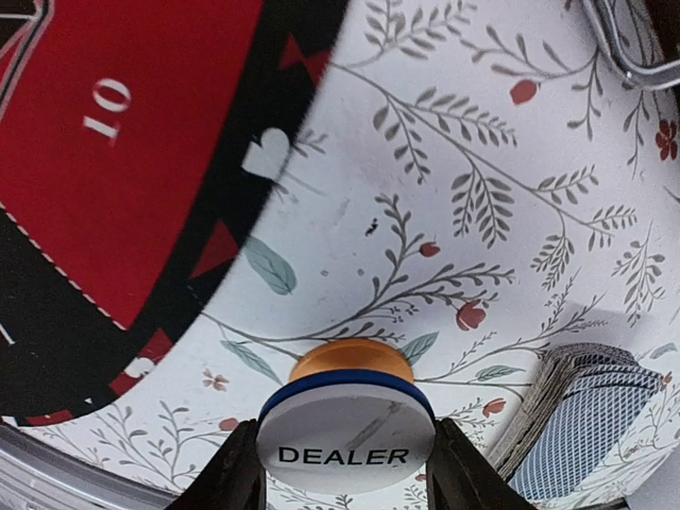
to reach the white DEALER disc at <351, 436> the gripper should move how much each direction in its frame
In cm, please. Reply in plain English. Answer: Approximately 0.1 cm to the right, 1.2 cm up and 0.8 cm back.
how much to nudge the hand left or right for the orange disc at <355, 353>
In cm, please. Tell me briefly. Answer: Probably 0.3 cm to the right.
How far past the fingertips, in the pointing direction, is the orange disc at <355, 353>, in cm? Tell me briefly. Answer: 3.3 cm along the approach axis.
How much up or down, in end-effector terms, separates the jaws' aim from the orange disc at <355, 353>, in cm? Tell me briefly. Answer: Moving 0.4 cm up aligns it.
